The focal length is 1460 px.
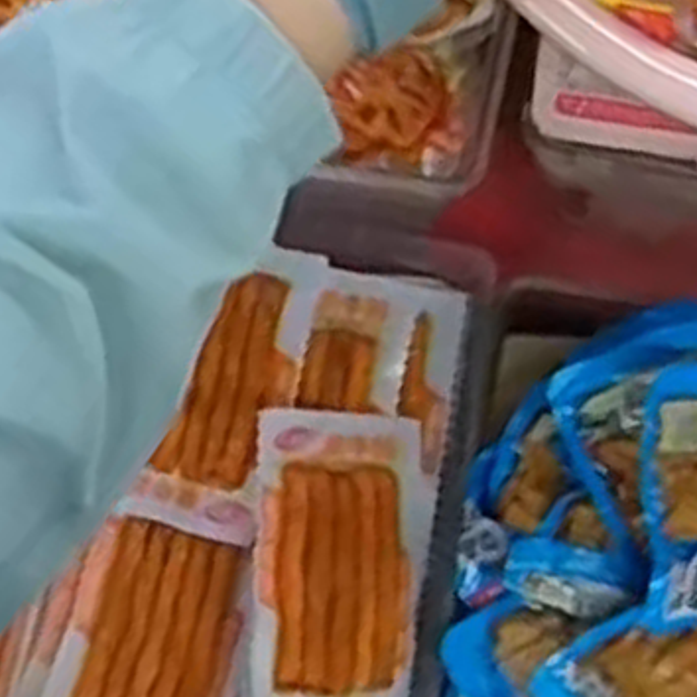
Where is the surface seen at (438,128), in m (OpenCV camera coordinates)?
(0.035, -0.085, 0.559)

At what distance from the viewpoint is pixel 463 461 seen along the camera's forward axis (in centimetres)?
59.7

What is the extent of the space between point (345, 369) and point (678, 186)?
6.11 inches

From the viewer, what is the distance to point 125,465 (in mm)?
408

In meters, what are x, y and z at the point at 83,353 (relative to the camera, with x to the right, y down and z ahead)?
(-0.065, 0.001, 0.364)

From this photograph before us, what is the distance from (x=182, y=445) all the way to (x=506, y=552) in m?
0.135

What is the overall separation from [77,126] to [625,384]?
276mm

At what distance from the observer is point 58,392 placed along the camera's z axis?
0.366m

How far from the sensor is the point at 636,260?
2.122 ft

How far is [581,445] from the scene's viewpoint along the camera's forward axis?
0.562 meters

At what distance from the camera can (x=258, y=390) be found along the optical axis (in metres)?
0.591

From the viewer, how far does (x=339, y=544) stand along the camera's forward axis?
0.578 meters

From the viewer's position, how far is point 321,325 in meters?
0.597

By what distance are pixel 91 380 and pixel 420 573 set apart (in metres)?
0.257

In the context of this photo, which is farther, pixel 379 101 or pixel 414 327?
pixel 414 327

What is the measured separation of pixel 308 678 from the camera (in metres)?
0.568

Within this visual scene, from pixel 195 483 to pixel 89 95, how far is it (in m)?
0.263

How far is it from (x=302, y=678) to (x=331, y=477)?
0.077 metres

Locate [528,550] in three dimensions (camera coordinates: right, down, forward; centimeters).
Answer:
(7.0, 7.8, 56.9)
